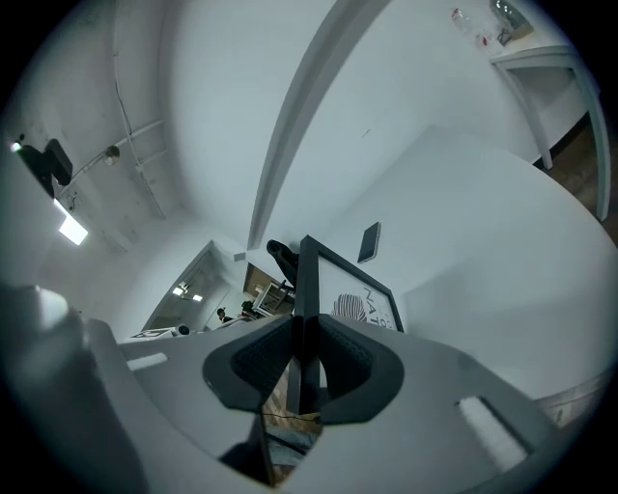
In this picture, how far from the camera is the surface at 215,148 in metres?
=> 1.08 m
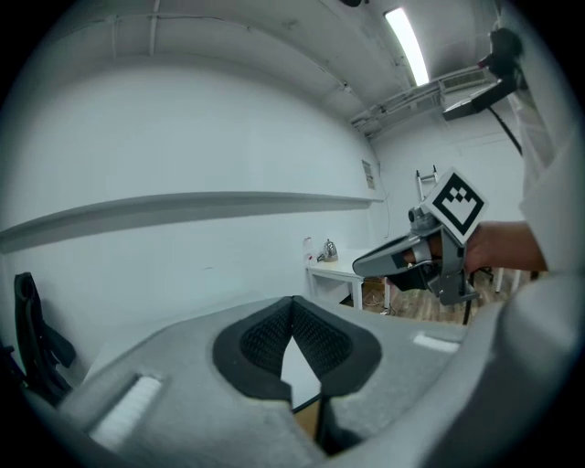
In this picture, how far from the camera is the surface at 368,136 in metres?
=> 2.82 m
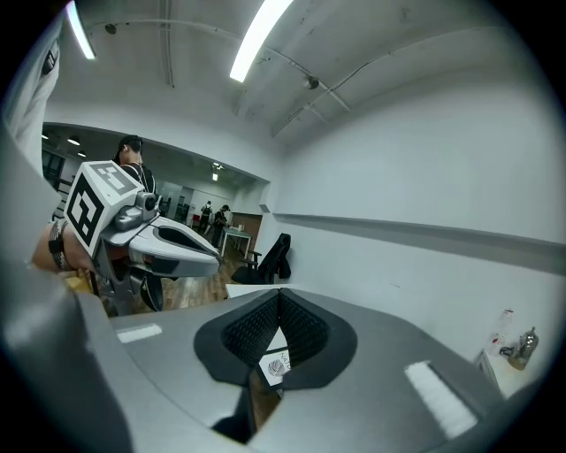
In this picture, how far from the camera is the surface at 269,211 in metres?
=> 3.12 m
